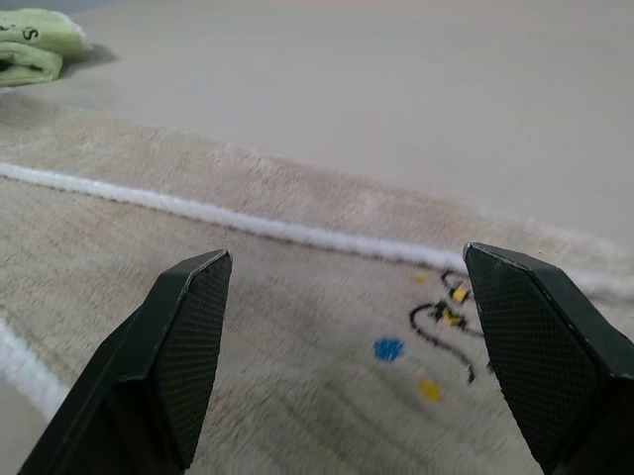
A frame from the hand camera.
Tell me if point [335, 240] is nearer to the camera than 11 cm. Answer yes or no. No.
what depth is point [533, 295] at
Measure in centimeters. 7.4
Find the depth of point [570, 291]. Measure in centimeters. 7.2
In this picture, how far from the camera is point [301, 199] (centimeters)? 20.5
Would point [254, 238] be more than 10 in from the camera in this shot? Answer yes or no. No.
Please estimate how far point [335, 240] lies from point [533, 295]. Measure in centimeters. 10.9
